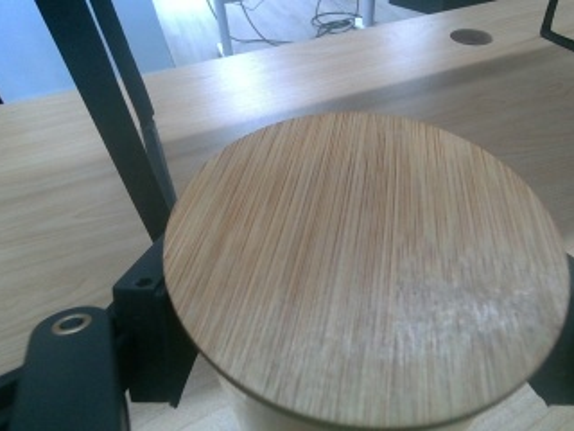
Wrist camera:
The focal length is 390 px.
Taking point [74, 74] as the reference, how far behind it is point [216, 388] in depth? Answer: 62mm
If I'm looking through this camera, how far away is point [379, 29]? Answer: 479mm
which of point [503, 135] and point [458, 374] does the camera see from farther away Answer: Point [503, 135]
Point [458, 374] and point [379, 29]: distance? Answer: 511mm
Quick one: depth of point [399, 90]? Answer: 372mm
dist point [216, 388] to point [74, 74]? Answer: 147mm
